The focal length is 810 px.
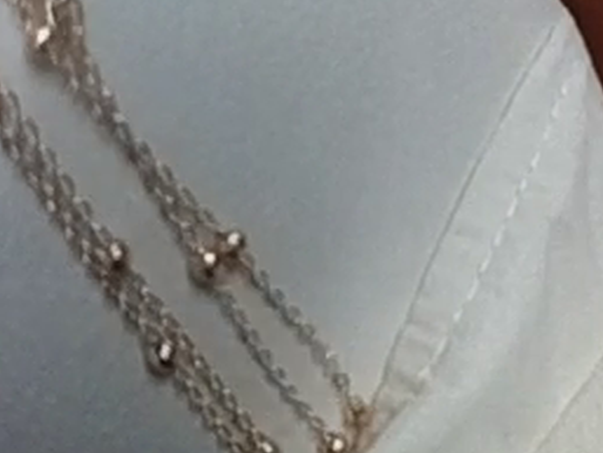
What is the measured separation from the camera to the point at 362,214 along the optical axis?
0.337 ft

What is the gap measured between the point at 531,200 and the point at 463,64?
2.3 centimetres

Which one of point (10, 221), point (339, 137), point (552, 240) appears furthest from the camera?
point (552, 240)

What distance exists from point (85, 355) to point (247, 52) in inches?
1.51

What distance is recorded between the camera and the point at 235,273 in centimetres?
9.4

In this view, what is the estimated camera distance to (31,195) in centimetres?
7.8

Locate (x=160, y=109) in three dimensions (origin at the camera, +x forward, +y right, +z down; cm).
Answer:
(8.4, -1.5, -1.2)

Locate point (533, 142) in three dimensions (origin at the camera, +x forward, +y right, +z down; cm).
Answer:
(11.5, 3.4, -1.2)

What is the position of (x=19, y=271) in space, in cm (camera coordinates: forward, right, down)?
(8.0, -2.9, 0.5)

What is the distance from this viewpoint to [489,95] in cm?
11.1

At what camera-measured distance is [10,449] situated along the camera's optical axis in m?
0.09

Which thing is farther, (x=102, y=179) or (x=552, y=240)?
(x=552, y=240)

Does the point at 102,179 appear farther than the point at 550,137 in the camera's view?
No

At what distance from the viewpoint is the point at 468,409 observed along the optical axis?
0.377 feet

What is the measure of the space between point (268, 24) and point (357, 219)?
28 millimetres

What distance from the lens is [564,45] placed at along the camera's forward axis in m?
0.12

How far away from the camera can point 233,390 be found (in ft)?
0.32

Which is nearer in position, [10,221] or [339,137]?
[10,221]

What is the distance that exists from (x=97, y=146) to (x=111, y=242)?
0.035ft

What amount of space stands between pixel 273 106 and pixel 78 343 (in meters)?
0.04

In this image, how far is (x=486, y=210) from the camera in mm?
112

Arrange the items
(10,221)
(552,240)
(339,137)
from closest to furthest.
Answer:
(10,221) → (339,137) → (552,240)

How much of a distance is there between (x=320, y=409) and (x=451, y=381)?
0.066 feet
